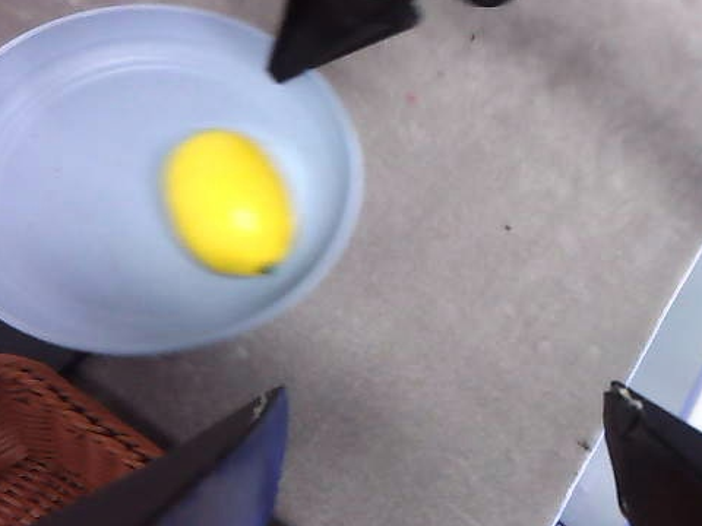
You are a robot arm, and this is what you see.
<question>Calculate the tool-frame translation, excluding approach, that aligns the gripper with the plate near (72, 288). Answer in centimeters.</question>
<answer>22.0 left, 7.4 down</answer>
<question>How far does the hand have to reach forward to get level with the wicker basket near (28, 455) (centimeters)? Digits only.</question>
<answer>18.7</answer>
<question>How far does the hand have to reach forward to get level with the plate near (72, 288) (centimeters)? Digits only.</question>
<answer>24.8</answer>
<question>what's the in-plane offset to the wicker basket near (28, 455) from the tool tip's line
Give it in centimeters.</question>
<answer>22.6 left, 14.6 down</answer>
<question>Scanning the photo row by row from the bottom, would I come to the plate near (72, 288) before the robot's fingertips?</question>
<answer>no</answer>
